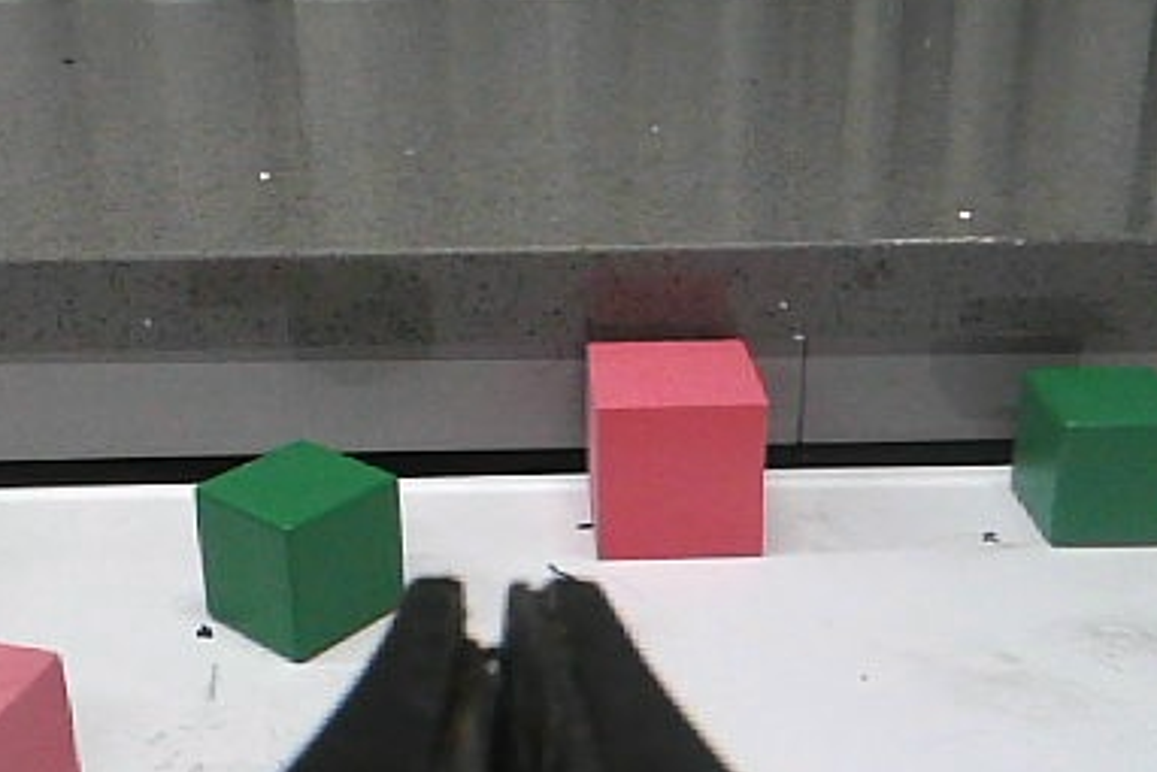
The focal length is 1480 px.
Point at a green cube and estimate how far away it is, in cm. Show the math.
Pixel: (295, 549)
Edges: (294, 443), (308, 657)
Size in pixels = √((308 - 294)² + (657 - 443)²) = 214 px
Actual size ≈ 7.3 cm
Distance = focal length × actual size / size in pixels = 1480 × 7.3 / 214 = 50.5 cm
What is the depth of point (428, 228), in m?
0.587
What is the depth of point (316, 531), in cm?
46.5
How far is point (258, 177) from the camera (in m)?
0.664
